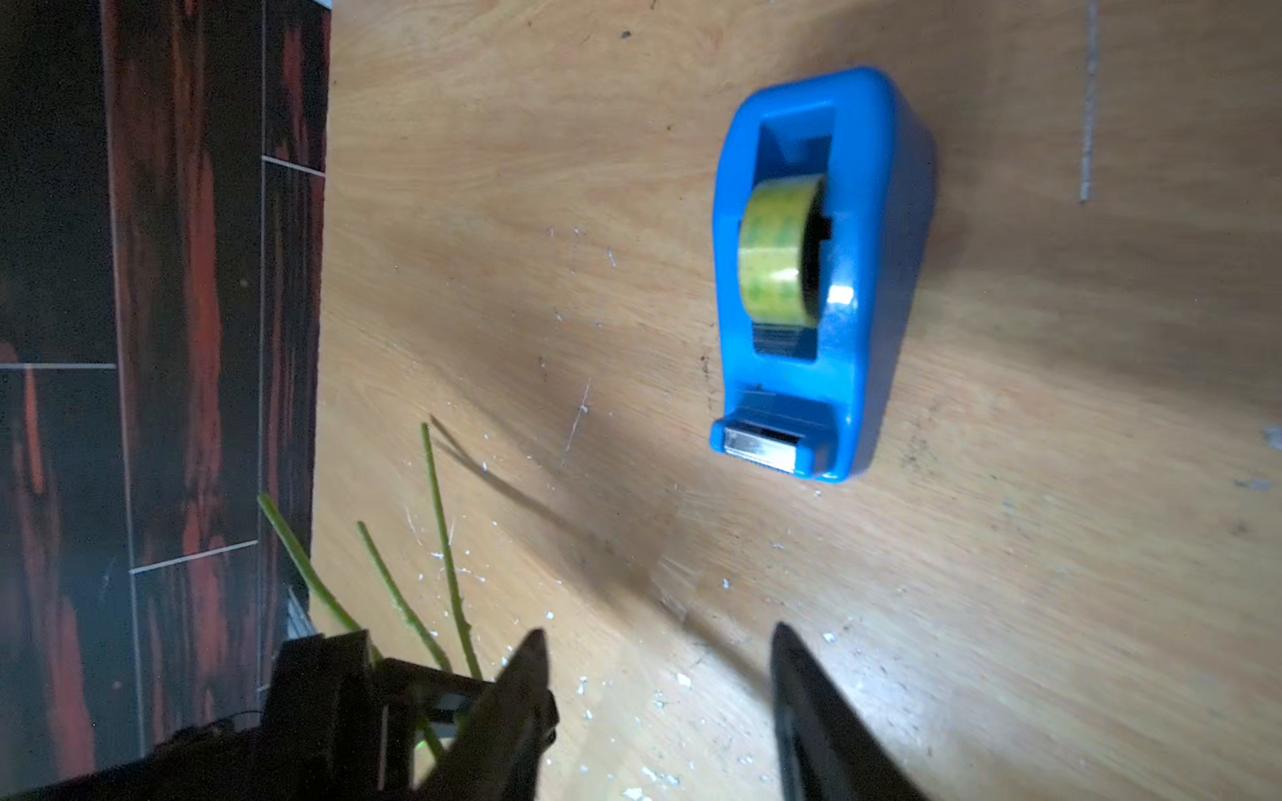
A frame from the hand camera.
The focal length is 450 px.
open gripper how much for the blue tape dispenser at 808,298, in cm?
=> 6.5
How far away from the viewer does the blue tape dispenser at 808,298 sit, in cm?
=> 12.9
